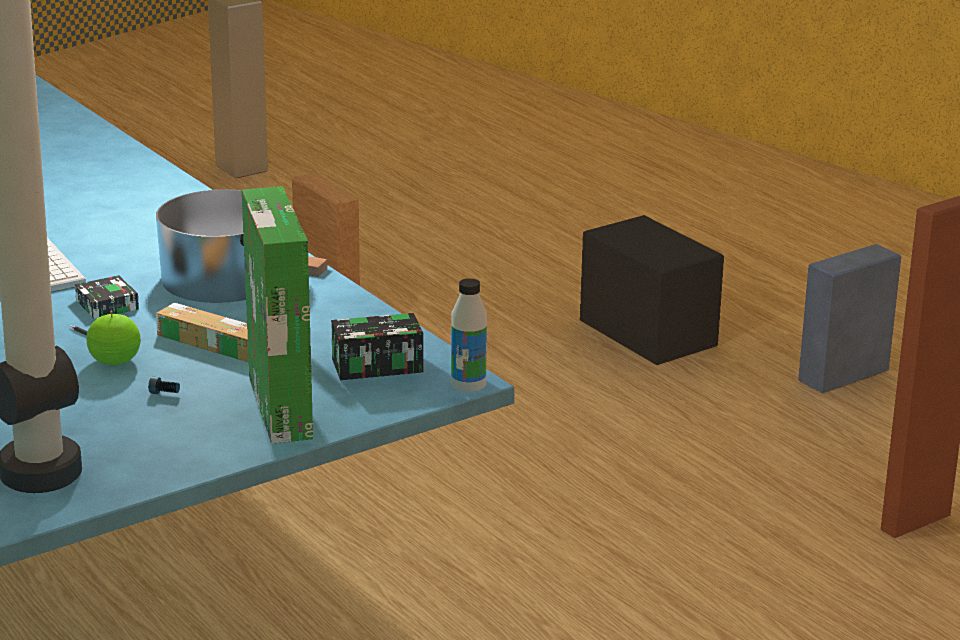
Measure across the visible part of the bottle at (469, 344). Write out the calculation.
Actual size ~ 17.0 cm
Opposite edges: (469, 278), (469, 391)
Apparent size = 391 - 278 = 113 px
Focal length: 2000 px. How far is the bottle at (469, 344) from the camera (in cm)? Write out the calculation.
Distance = focal length * actual size / apparent size = 2000 * 17.0 / 113 = 300.9 cm
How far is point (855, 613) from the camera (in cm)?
380.0
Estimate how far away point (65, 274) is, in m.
3.220
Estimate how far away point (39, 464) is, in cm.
262.1
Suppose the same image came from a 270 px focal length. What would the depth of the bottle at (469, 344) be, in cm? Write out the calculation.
Distance = focal length * actual size / apparent size = 270 * 17.0 / 113 = 40.6 cm
